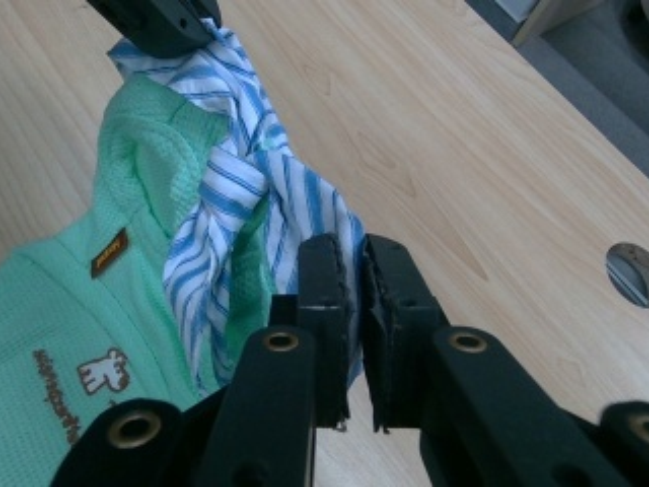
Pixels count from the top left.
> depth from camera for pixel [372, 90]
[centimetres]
33.4 centimetres
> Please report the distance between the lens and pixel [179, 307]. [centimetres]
9.9 centimetres
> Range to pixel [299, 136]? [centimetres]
30.1 centimetres
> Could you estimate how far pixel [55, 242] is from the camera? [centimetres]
23.5 centimetres
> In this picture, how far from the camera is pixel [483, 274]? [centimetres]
28.6 centimetres
